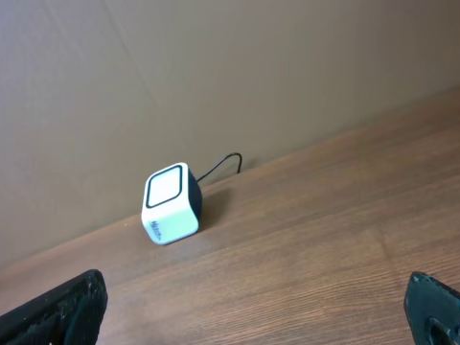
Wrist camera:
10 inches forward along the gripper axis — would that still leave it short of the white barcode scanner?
Yes
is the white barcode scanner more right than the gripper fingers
No
